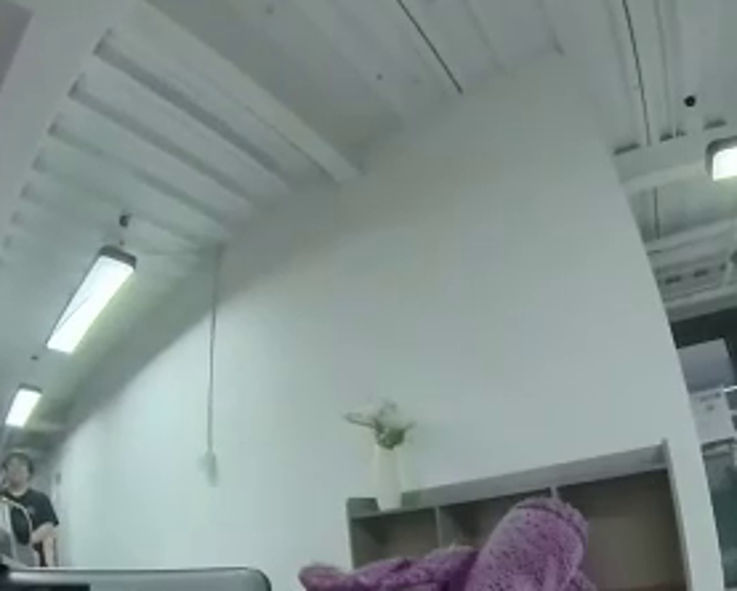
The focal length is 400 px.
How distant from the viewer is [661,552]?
592mm

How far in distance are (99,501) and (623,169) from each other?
4043 mm

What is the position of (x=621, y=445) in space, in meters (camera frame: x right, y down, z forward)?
(0.583, 0.319, 0.763)

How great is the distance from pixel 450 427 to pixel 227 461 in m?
1.123

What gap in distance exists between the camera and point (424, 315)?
1292 mm

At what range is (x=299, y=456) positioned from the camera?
140.7 cm

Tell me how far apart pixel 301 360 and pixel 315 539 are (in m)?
0.676

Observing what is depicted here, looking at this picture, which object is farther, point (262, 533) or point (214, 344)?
point (214, 344)

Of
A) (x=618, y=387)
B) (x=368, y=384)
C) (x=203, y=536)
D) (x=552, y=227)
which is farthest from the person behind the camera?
(x=203, y=536)

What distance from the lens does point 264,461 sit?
1520mm

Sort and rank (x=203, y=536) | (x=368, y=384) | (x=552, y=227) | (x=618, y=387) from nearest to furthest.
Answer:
1. (x=618, y=387)
2. (x=552, y=227)
3. (x=368, y=384)
4. (x=203, y=536)

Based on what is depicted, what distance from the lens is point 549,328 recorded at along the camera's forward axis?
101.0cm

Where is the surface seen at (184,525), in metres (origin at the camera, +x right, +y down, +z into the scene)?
(-0.980, 1.064, 1.768)

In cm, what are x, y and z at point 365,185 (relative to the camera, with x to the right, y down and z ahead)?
(-1.7, -46.2, 177.9)

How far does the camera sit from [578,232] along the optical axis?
108.1cm

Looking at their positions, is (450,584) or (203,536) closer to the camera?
(450,584)

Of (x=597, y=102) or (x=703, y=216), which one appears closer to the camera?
(x=597, y=102)

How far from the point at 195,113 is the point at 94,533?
2.993 m

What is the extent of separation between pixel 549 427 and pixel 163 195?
207.3 cm

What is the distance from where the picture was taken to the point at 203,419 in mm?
1932

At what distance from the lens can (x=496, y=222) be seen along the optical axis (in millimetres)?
1274

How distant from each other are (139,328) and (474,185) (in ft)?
8.594

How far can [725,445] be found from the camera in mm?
2303
